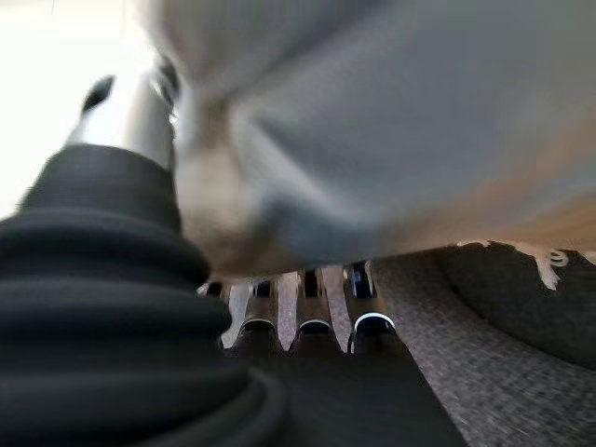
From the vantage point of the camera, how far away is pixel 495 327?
39.6 cm

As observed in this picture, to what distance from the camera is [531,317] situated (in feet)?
1.215

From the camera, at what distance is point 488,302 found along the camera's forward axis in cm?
41.9

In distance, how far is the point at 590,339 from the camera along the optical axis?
0.314 meters

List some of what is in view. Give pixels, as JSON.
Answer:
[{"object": "cushion", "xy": [392, 121]}]

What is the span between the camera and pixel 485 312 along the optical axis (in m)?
0.413

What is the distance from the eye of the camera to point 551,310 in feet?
1.149
